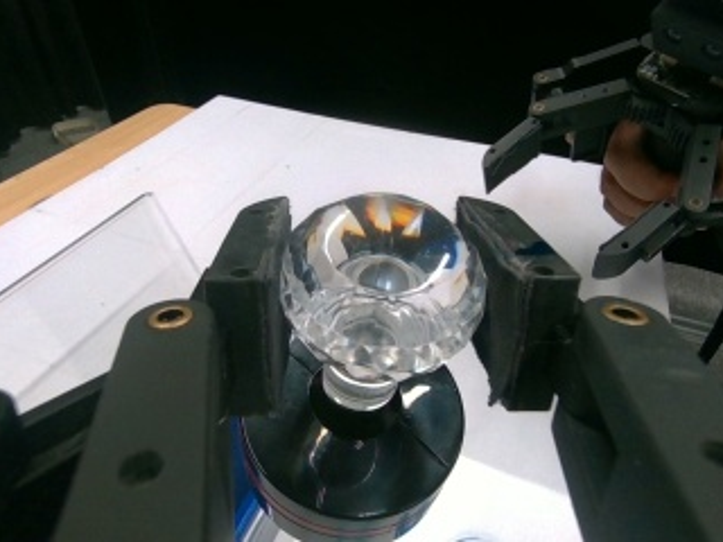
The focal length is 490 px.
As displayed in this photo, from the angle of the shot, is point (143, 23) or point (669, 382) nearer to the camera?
point (669, 382)

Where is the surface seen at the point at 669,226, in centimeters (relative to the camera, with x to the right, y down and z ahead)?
(13.8, -2.0, 22.1)

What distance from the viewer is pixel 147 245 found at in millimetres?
261

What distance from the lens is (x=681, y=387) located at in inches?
2.45

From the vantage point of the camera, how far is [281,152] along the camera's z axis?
1.644 ft

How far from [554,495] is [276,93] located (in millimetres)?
1062

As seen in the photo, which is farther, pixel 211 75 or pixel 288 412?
pixel 211 75

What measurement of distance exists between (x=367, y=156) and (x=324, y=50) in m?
0.605

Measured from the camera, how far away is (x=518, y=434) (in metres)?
0.260

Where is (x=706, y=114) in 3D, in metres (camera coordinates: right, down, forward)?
(0.161, -0.074, 0.232)

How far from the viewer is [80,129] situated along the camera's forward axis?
2.050m

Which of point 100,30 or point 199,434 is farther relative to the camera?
point 100,30

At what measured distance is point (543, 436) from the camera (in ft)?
0.852

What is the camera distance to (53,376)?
0.219 m

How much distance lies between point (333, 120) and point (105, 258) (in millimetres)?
377

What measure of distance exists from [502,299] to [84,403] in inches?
2.77

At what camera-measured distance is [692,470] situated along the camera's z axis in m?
0.051

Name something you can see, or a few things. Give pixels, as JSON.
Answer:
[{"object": "stamp", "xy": [382, 287]}]
